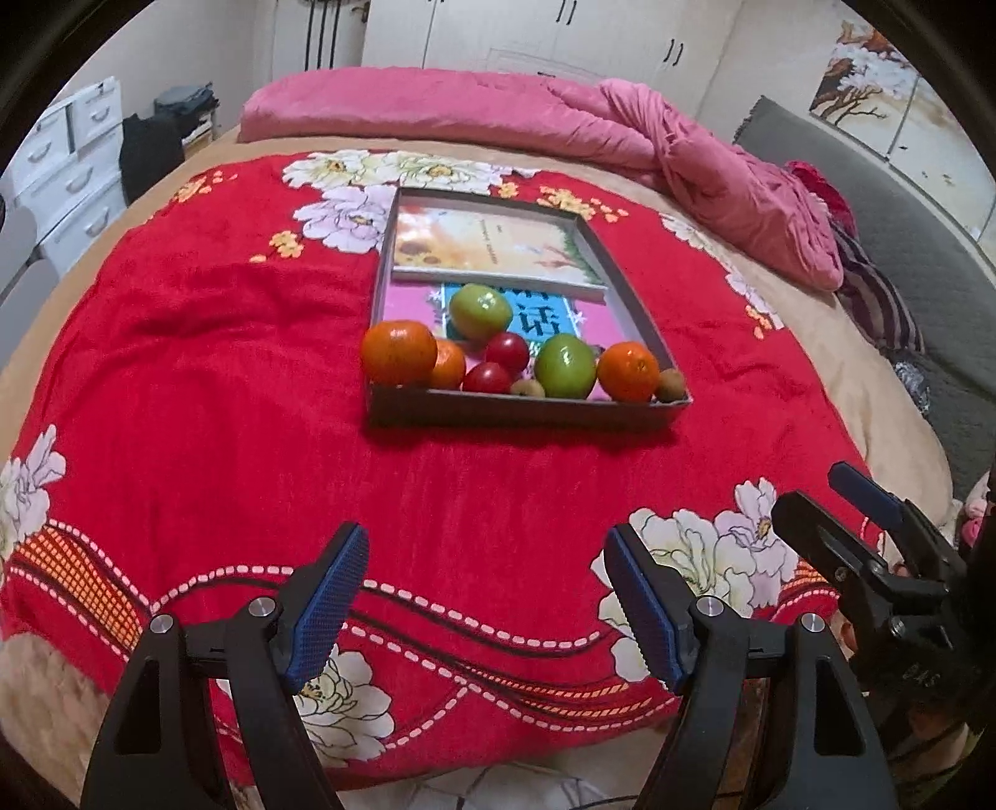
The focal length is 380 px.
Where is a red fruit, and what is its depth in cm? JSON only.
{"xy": [506, 349], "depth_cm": 24.7}
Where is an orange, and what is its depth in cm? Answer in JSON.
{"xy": [627, 367], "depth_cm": 22.4}
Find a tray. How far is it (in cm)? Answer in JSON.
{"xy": [392, 406], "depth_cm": 21.6}
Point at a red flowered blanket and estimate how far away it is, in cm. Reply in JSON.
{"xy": [195, 445], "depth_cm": 18.3}
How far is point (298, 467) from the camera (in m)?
0.195
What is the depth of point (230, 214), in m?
0.314
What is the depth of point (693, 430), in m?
0.281
